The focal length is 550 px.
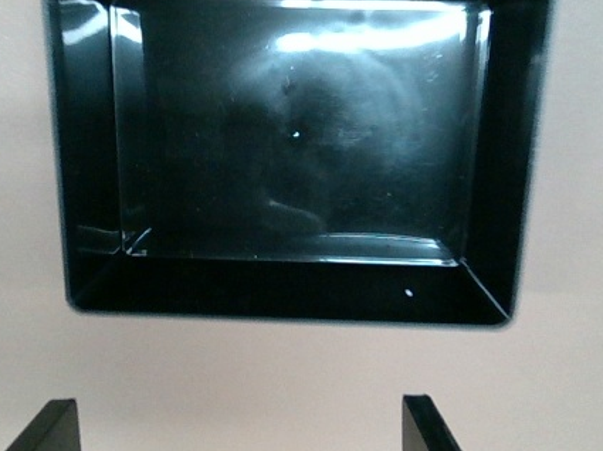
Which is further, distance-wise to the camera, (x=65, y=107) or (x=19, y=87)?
(x=19, y=87)

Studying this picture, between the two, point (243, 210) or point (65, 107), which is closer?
point (65, 107)

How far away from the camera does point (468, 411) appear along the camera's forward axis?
521 millimetres

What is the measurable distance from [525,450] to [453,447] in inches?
18.68

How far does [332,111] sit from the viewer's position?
1.479 feet

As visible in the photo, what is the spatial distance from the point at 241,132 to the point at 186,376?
0.235 m

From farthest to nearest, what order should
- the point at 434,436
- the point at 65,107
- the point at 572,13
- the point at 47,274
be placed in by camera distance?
the point at 47,274, the point at 572,13, the point at 65,107, the point at 434,436

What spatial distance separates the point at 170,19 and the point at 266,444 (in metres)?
0.396

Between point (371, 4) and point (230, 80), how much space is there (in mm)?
126

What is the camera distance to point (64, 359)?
51.4cm

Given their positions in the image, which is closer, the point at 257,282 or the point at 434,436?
the point at 434,436

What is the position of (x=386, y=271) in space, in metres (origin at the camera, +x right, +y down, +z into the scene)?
(0.071, 0.038, 0.468)

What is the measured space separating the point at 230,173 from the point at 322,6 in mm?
155

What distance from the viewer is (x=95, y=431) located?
532 millimetres

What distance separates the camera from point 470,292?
0.443 meters

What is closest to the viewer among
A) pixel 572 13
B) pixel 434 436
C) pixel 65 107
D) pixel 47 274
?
pixel 434 436

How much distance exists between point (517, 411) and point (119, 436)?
1.240 feet

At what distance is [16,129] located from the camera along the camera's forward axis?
459mm

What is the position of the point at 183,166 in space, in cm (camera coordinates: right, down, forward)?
(-10.1, -5.0, 46.3)

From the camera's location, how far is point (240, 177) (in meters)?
0.465

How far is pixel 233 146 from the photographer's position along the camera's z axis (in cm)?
45.9

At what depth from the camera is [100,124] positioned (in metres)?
0.426

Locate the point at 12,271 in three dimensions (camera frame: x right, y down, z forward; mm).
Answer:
(-266, 42, 493)
